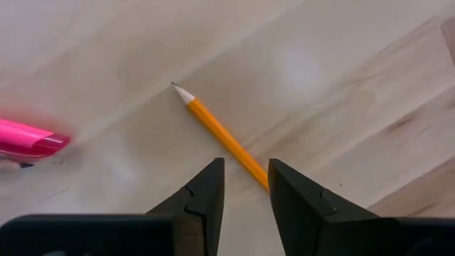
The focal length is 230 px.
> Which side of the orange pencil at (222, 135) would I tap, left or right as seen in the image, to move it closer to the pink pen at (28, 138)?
right
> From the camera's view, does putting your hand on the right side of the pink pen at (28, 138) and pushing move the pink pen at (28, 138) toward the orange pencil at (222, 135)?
no
